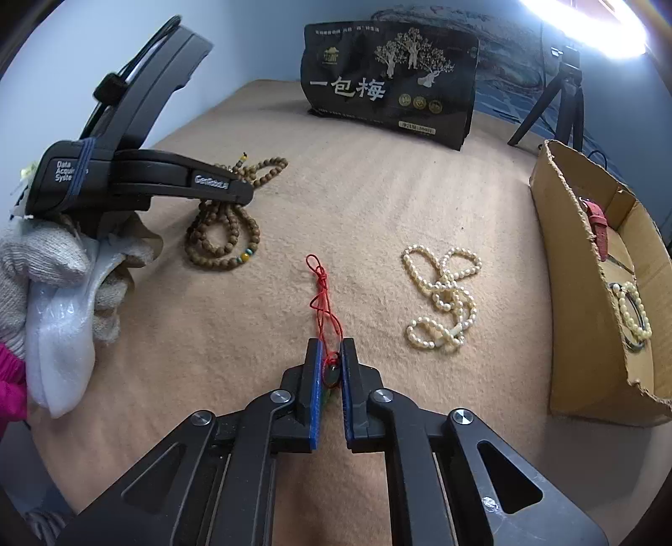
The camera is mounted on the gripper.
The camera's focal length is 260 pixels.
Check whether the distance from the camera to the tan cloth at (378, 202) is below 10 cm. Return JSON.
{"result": false}
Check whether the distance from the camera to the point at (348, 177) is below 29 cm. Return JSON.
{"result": true}
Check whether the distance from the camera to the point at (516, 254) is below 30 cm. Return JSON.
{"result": true}
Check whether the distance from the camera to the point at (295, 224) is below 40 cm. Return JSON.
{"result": true}
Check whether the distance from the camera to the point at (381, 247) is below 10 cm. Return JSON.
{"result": false}
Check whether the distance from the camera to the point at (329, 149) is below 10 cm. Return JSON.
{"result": false}
